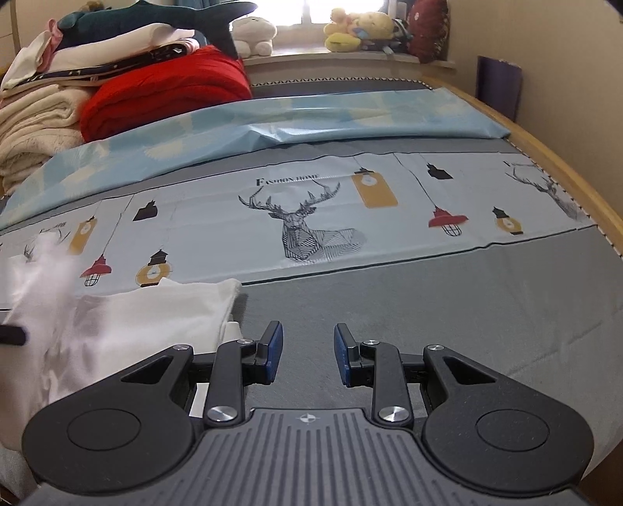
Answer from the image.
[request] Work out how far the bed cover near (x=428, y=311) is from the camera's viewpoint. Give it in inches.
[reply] 13.0 in.
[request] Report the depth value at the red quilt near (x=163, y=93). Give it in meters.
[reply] 0.652 m.
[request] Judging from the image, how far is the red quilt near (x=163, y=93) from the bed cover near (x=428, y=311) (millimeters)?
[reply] 838 mm.
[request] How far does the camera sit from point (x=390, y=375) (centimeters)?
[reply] 7.5 cm.
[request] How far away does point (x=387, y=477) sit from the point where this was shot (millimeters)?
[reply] 40 mm.
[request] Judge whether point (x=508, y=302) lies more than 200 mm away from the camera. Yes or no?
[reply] Yes.
